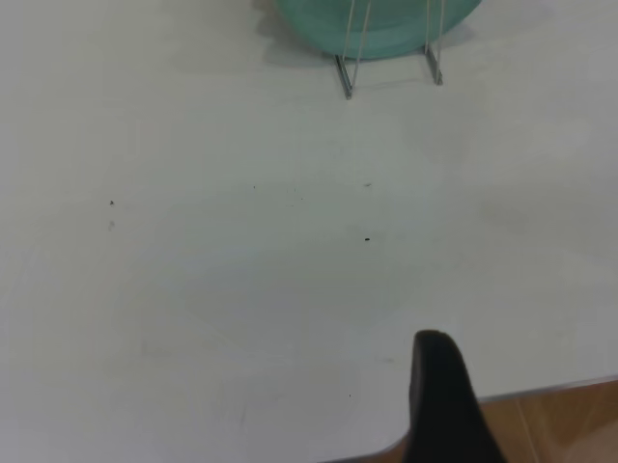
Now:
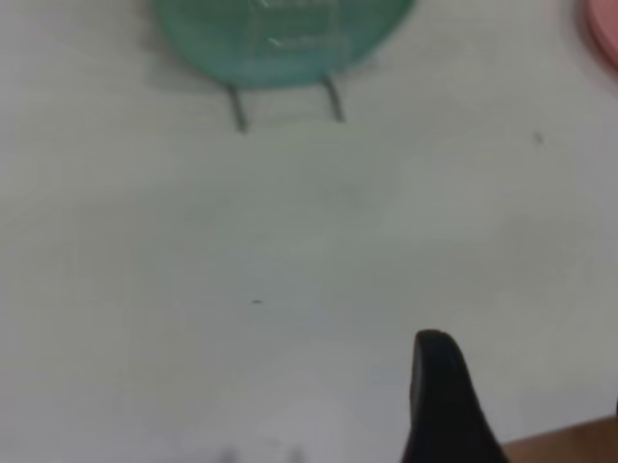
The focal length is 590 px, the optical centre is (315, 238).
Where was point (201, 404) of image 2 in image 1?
[311, 323]
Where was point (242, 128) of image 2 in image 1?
[348, 95]
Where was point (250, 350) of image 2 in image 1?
[355, 280]
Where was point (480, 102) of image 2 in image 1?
[577, 64]
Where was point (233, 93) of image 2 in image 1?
[339, 64]
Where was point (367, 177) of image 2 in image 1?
[464, 133]
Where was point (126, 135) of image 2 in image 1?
[246, 103]
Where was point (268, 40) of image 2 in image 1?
[371, 14]
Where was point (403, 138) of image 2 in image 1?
[499, 98]
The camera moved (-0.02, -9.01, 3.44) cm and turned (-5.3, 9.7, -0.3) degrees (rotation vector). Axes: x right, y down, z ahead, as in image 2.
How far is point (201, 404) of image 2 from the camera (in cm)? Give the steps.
Match in image 1: (311, 323)
Lens distortion: small
Corrected for the turn = (311, 323) rotated by (5.3, -9.7, 0.3) degrees = (210, 268)
Parallax in y = 268 − 404 = -136 px
Pixels from centre = 268 − 238 = 30 px
Depth = (focal length × move down − pixels from centre × move ahead) ÷ parallax = (590 × (-9.01) − 30 × 3.44) ÷ (-136) = (-5315.9 − 103.2) ÷ (-136) = -5419.1 ÷ (-136) = 39.8 cm
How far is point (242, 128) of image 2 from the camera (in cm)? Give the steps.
Match in image 1: (348, 95)
Lens distortion: small
Corrected for the turn = (348, 95) rotated by (5.3, -9.7, 0.3) degrees = (248, 35)
Parallax in y = 35 − 128 = -93 px
Pixels from centre = 35 − 238 = -203 px
Depth = (focal length × move down − pixels from centre × move ahead) ÷ parallax = (590 × (-9.01) − (-203) × 3.44) ÷ (-93) = (-5315.9 − (-698.32)) ÷ (-93) = -4617.58 ÷ (-93) = 49.7 cm
